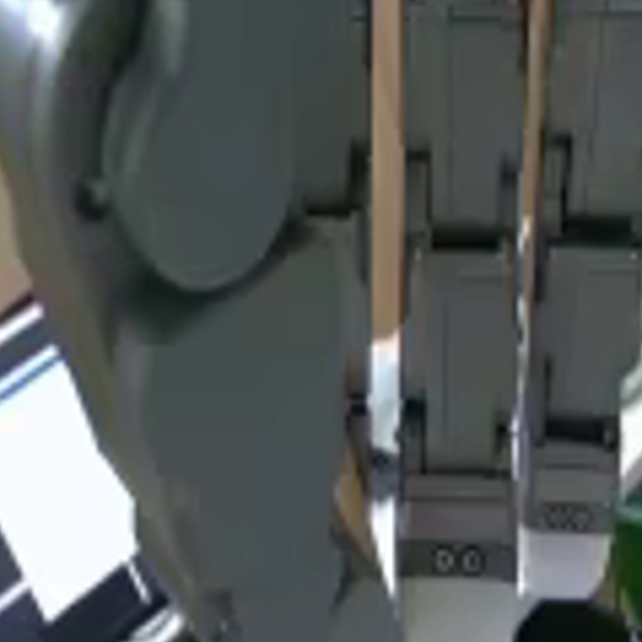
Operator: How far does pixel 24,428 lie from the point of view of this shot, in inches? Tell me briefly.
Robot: 35.7 inches, roughly.
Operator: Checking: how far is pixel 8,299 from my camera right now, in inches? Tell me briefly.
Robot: Around 98.9 inches.
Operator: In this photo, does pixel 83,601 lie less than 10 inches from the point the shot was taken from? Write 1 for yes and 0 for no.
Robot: 0
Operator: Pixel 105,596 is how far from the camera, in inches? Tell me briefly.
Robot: Around 35.3 inches.
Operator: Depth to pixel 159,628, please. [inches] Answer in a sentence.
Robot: Its depth is about 42.6 inches.
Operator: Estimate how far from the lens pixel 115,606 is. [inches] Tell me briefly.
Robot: Close to 35.3 inches.
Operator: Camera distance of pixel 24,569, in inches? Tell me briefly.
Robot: 34.8 inches or so.
